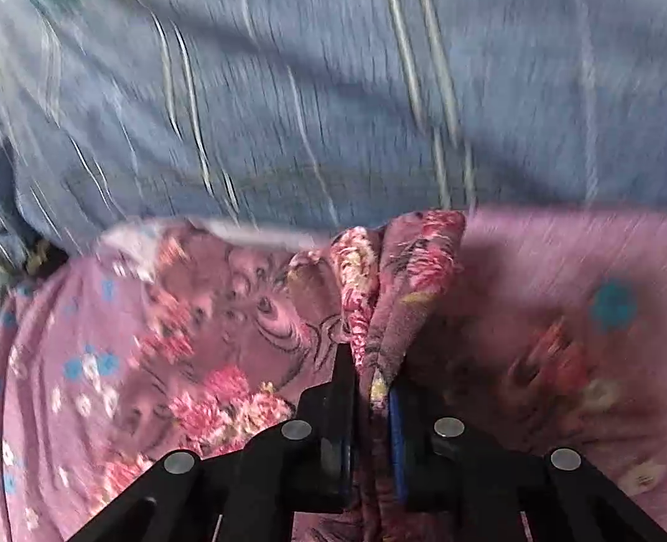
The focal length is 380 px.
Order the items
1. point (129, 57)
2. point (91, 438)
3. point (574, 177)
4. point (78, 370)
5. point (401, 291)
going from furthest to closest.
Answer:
point (78, 370)
point (91, 438)
point (129, 57)
point (574, 177)
point (401, 291)

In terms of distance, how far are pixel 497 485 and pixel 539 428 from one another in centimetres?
9.1

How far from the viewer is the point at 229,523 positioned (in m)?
0.054

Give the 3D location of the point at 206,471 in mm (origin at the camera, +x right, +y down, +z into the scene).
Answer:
(-28, 43, 72)

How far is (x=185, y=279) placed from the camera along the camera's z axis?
0.798ft

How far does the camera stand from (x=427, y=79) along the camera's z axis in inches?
6.09

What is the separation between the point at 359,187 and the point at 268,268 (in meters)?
0.071

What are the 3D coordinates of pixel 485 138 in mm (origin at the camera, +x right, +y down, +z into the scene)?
(71, -63, 163)

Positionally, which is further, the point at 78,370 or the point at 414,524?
the point at 78,370

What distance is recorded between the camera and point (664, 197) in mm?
139

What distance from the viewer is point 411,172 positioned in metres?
0.193

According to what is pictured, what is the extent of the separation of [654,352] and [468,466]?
0.123 m

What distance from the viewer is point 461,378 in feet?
0.503

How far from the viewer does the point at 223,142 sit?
217 millimetres

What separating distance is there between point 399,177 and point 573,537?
0.181 meters

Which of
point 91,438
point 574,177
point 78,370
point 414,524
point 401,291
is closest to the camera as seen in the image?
point 414,524

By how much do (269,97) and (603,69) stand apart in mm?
168

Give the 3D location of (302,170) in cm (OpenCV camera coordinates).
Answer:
(-1.8, -5.7, 21.4)

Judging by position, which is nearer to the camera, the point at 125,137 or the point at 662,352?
the point at 662,352

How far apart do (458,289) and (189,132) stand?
0.185 meters

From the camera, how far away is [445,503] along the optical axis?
6.8 centimetres

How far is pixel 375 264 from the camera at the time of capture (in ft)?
0.425

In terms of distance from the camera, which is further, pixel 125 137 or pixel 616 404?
pixel 125 137
